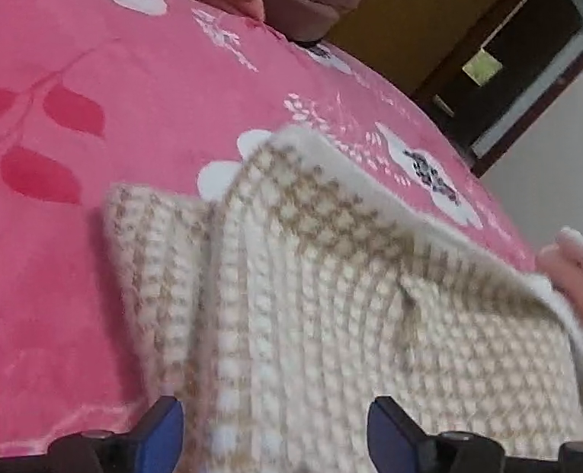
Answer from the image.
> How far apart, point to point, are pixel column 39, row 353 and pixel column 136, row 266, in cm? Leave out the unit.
6.1
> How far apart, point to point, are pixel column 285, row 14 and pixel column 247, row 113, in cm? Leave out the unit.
48.5
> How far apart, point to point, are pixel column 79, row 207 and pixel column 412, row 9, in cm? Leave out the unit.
229.6
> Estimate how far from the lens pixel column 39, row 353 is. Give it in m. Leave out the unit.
0.193
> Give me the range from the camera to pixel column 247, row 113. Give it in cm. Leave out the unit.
54.1
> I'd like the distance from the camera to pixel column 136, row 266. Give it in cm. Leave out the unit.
23.9
